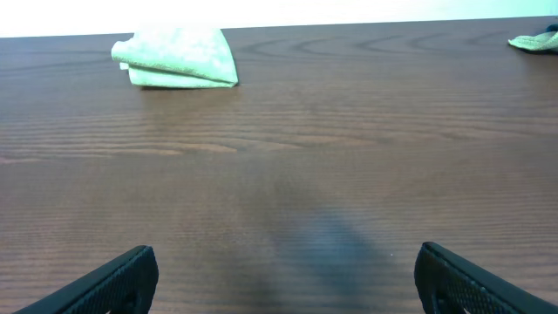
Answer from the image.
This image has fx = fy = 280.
The green cloth at [179, 58] appears at a camera distance of 14.9 inches.
The real-world length of the green cloth at [179, 58] comes to approximately 6.0 inches.
To fit around the green cloth at [179, 58], the fingers should spread 3.2 inches.
